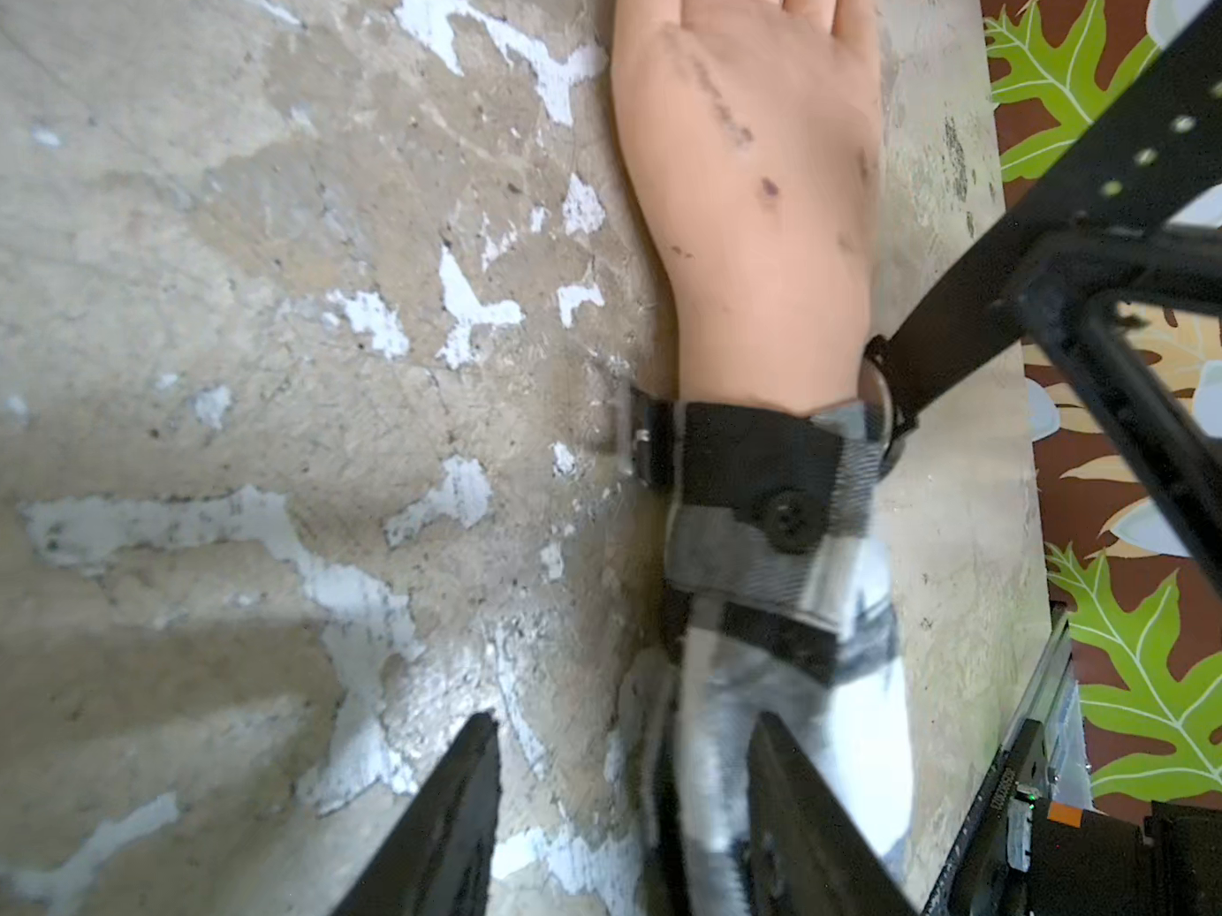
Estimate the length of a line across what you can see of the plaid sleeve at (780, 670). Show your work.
Real size ≈ 5.4 cm
Edges: (676, 680), (899, 659)
Size in pixels = √((899 − 676)² + (680 − 659)²) = 224 px
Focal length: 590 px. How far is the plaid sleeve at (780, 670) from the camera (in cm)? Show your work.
Depth = focal length × real size / size in pixels = 590 × 5.4 / 224 = 14.2 cm
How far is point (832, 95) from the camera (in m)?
0.170
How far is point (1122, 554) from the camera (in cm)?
56.7
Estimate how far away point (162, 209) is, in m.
0.089
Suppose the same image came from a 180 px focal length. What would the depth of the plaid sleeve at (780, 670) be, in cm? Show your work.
Depth = focal length × real size / size in pixels = 180 × 5.4 / 224 = 4.3 cm
